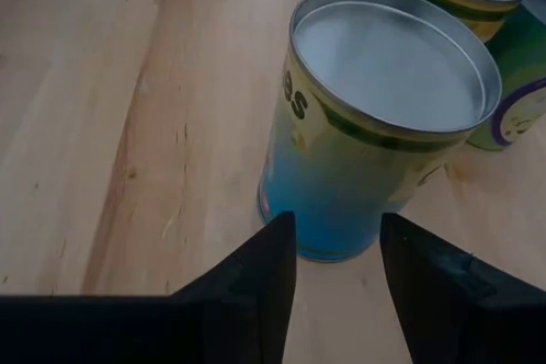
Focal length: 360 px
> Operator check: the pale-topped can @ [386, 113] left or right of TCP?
right
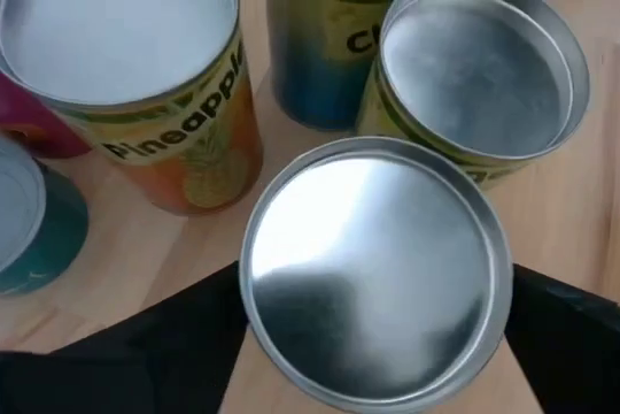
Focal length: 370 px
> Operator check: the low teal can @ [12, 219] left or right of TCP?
left
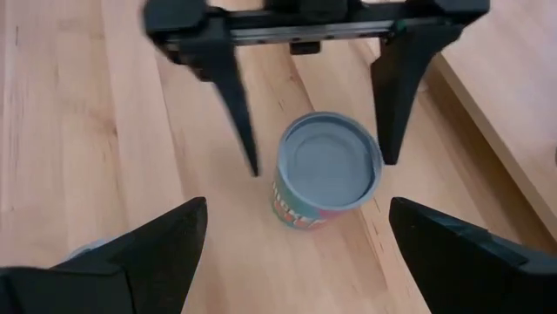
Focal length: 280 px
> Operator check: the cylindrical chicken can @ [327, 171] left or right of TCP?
right
